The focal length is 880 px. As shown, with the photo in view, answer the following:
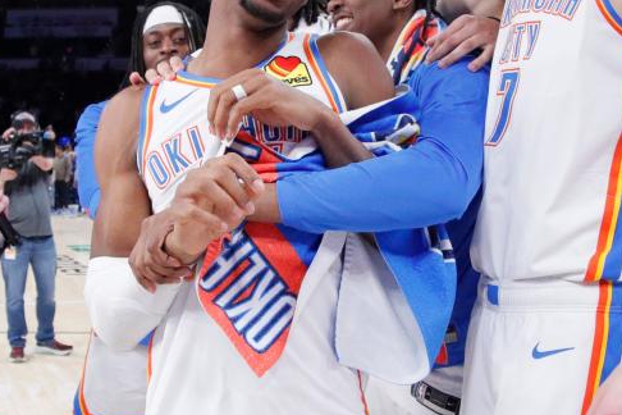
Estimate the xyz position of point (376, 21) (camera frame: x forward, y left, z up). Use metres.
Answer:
(2.42, -0.18, 0.51)

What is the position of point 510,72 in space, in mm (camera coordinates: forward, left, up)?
(1687, -379, 258)

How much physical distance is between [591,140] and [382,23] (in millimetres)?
959

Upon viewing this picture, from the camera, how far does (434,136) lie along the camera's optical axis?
5.08ft

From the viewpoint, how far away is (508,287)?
1651 millimetres

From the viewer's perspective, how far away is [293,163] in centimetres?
150

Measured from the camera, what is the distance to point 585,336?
157cm

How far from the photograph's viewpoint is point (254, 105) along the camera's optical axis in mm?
1358

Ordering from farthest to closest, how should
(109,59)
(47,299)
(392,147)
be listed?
(109,59), (47,299), (392,147)

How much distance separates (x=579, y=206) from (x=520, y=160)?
0.13 m

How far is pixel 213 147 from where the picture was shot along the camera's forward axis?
4.95 feet

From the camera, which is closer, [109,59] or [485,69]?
[485,69]

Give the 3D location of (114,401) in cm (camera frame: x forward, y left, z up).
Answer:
(305, 68, -66)

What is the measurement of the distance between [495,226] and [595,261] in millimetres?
188

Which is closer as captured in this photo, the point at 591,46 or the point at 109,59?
the point at 591,46

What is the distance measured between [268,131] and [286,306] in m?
0.31

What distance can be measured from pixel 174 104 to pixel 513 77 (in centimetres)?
64

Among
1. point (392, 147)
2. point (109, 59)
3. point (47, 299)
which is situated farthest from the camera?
point (109, 59)

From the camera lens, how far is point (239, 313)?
4.97ft

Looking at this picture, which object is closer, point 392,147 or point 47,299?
point 392,147

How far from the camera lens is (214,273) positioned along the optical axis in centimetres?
151

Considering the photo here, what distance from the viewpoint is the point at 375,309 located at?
60.6 inches

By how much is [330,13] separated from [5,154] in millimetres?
1663
